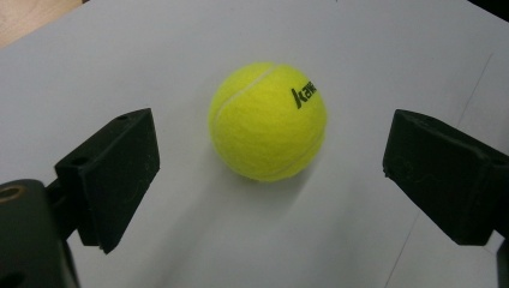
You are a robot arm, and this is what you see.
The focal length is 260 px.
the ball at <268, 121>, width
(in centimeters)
6.0

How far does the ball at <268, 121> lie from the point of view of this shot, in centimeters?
11.9

